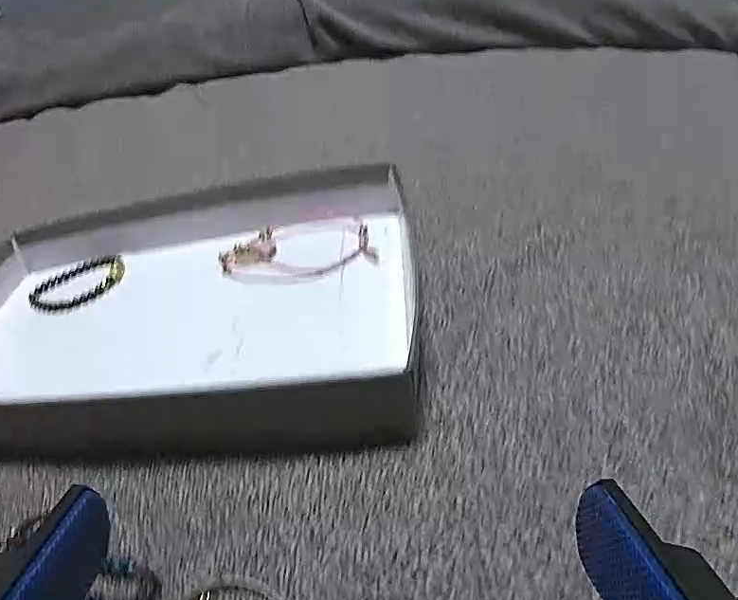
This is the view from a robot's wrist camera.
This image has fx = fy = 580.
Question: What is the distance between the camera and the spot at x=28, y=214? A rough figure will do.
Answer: Approximately 48 centimeters.

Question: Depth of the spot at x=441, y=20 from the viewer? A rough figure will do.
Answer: Approximately 70 centimeters.

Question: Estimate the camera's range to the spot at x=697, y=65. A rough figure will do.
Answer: Approximately 61 centimeters.

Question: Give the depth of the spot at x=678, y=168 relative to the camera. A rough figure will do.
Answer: Approximately 39 centimeters.

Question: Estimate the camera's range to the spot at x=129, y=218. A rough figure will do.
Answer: Approximately 37 centimeters.

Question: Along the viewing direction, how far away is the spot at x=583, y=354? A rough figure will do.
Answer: Approximately 25 centimeters.

